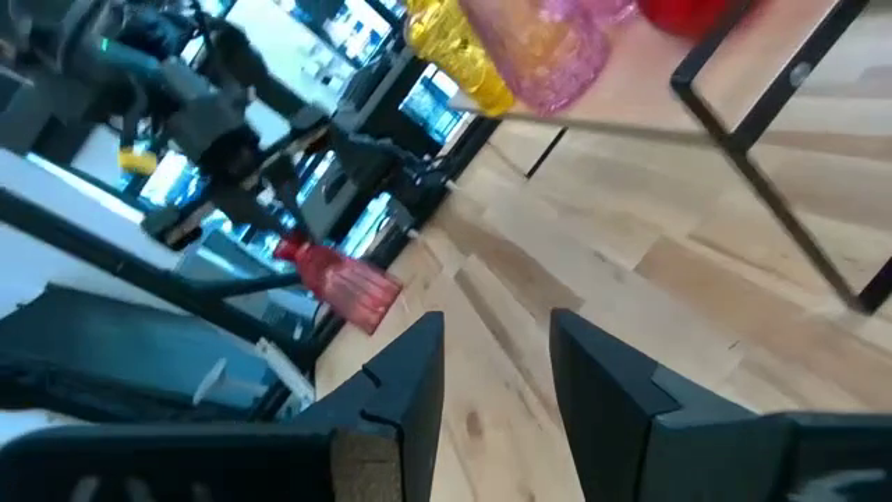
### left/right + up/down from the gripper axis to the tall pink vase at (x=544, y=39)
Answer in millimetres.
Shift 44 mm right and 81 mm up.

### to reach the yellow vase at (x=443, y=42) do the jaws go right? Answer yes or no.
No.

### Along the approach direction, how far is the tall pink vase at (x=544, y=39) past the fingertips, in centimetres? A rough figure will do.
21 cm more.

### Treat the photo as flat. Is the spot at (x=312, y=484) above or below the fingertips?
The spot at (x=312, y=484) appears below the fingertips in the photo.

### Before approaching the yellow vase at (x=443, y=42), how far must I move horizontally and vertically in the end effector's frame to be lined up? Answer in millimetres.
It's 21 mm left and 85 mm up in the gripper's frame.

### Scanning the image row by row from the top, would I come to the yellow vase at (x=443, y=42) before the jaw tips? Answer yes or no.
Yes.

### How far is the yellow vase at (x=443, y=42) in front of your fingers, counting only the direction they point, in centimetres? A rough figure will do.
About 30 cm.

